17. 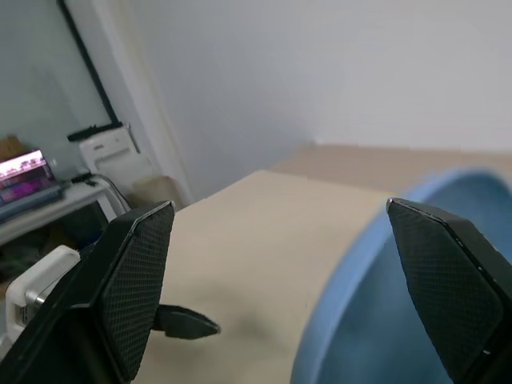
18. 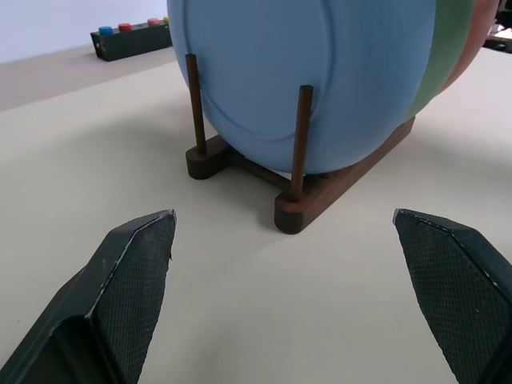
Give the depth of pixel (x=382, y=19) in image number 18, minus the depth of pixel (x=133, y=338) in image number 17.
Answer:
0.073 meters
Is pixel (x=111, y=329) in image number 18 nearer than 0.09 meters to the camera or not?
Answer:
Yes
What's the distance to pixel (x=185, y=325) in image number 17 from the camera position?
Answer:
Around 0.258 meters
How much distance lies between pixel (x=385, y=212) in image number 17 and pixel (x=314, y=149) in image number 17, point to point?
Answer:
Around 0.725 meters
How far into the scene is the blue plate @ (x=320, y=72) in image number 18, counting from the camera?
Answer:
Around 0.166 meters
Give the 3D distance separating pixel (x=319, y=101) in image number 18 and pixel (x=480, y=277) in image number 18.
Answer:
Around 0.131 meters
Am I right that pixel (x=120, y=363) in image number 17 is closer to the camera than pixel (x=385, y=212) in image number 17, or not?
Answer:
Yes
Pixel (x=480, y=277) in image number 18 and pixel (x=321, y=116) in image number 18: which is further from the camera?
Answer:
Pixel (x=321, y=116) in image number 18
